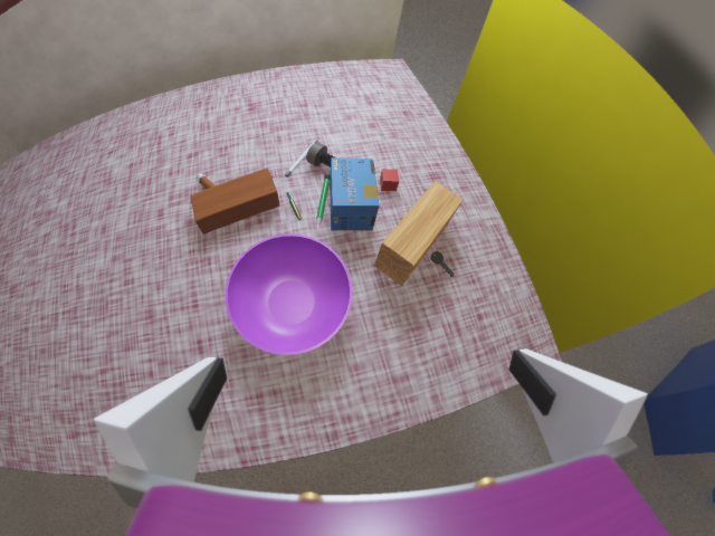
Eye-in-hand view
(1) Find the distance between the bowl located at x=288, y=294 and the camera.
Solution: Maybe 0.421m.
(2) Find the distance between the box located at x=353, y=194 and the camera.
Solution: Maybe 0.423m.
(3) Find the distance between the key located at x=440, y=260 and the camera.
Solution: Maybe 0.465m.
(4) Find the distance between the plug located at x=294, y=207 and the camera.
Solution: Maybe 0.473m.
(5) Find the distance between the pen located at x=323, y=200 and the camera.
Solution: Maybe 0.481m.
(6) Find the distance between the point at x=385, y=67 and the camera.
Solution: Maybe 0.676m.
